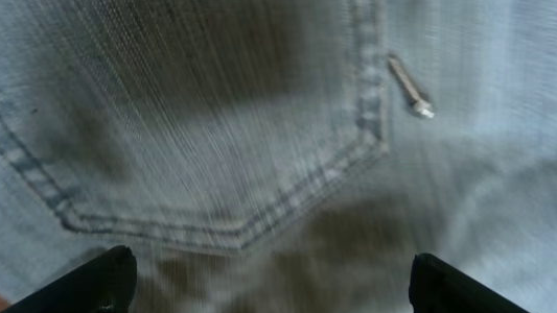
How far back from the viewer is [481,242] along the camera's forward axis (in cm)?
14.8

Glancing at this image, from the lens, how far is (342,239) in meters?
0.140

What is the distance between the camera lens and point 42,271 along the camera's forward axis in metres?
0.137

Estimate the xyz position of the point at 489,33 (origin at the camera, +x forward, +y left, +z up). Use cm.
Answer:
(10.7, -6.7, 3.9)

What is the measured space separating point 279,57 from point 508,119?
0.281 ft

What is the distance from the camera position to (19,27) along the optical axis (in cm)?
9.4

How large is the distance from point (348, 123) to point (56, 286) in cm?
9.2

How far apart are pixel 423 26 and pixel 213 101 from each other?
70 millimetres

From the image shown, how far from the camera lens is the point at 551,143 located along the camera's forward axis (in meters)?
0.127

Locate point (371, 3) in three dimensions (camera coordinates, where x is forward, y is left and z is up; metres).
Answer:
(0.099, -0.028, 0.045)

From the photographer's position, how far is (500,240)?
0.148 meters

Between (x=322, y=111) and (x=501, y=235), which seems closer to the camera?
(x=322, y=111)

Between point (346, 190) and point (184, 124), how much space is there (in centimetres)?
6.4

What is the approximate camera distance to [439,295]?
0.082 meters

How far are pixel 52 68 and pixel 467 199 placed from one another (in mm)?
154

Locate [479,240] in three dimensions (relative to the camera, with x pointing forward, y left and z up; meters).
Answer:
(0.147, -0.086, -0.036)

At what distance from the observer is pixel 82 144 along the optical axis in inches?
4.43

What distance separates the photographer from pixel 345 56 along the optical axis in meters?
0.106

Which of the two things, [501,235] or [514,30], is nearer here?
[514,30]

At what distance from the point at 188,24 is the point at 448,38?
0.081 m

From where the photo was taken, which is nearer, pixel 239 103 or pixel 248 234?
pixel 239 103
